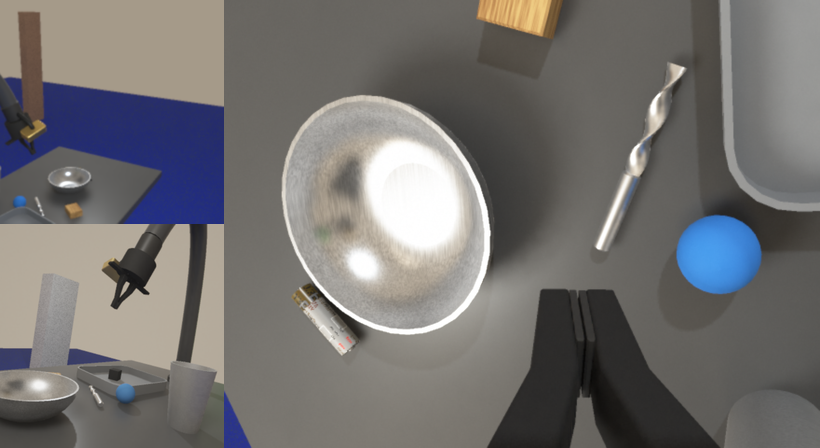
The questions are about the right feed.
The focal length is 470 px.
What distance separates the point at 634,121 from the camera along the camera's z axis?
0.904ft

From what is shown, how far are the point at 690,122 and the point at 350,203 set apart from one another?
242mm

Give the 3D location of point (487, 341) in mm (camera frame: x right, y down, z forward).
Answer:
(-26, 88, 357)

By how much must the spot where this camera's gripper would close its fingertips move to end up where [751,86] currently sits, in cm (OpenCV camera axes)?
(11.0, -8.9, 15.5)

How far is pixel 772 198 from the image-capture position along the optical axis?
0.24 m

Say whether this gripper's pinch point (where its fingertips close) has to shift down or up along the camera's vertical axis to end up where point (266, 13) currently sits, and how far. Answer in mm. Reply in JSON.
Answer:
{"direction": "up", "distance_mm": 172}

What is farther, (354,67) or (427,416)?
(427,416)

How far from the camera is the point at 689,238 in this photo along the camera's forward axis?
0.25 meters

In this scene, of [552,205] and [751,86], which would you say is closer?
[751,86]

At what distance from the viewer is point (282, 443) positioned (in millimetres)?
484

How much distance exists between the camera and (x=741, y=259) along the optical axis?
23.8cm

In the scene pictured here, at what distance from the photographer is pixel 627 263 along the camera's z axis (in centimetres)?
30.1

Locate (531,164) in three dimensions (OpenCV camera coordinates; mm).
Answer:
(6, -38, 305)

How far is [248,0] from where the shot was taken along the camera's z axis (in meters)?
0.35

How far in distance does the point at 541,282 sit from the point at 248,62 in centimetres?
28.0

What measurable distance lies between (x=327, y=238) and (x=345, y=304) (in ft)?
0.17

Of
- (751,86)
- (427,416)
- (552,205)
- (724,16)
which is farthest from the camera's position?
(427,416)

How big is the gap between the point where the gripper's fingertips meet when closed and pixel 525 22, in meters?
0.21

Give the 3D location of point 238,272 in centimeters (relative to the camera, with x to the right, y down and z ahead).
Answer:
(-26.1, 4.5, 43.5)

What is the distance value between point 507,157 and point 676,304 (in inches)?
5.61

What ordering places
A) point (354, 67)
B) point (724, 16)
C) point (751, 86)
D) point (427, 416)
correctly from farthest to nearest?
1. point (427, 416)
2. point (354, 67)
3. point (751, 86)
4. point (724, 16)

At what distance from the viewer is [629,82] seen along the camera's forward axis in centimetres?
27.1

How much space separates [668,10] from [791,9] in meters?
0.06

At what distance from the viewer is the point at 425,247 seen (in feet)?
1.14

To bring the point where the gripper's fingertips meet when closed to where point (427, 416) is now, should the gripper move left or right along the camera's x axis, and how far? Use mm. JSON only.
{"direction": "left", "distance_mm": 91}

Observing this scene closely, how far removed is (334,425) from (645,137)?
389mm
